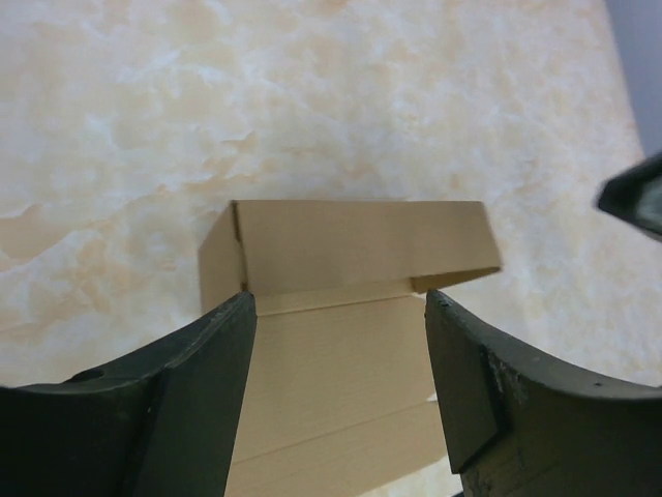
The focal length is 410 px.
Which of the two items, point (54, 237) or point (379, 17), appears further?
point (379, 17)

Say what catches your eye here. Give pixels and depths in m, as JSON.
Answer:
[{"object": "sheet", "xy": [352, 242], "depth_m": 0.219}]

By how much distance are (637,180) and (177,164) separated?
26.1 centimetres

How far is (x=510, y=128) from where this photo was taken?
466 millimetres

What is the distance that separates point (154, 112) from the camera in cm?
27.4

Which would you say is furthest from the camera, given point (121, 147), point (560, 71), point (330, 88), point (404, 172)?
point (560, 71)

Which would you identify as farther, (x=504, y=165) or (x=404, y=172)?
(x=504, y=165)

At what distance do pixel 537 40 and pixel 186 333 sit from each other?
60.3cm

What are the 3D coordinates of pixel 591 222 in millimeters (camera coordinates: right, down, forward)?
(329, -35, 516)

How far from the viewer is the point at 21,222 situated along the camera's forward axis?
22.7 centimetres

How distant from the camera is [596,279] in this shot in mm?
499

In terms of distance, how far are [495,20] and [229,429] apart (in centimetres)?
55.1

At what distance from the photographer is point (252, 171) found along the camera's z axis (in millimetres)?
301

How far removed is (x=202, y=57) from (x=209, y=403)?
0.908 ft

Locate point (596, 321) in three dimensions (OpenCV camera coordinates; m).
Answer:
(0.314, 0.087, 0.483)

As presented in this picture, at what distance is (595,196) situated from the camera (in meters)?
0.532

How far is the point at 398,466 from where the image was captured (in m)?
0.318

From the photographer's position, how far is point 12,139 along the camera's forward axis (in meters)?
0.232
